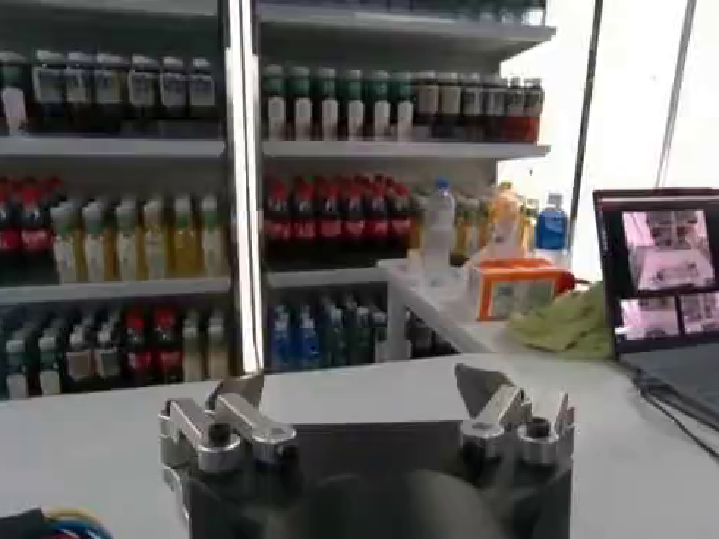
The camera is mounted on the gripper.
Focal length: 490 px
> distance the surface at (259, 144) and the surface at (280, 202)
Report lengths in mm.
194
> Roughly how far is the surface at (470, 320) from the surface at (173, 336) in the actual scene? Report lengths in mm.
842
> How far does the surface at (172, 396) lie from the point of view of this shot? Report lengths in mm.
558
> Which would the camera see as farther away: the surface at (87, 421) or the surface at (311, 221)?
surface at (311, 221)
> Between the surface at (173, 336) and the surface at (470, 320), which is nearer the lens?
surface at (470, 320)
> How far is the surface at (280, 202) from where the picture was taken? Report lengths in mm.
1327
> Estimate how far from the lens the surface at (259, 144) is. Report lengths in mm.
1178
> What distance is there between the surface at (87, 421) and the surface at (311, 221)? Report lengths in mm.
917
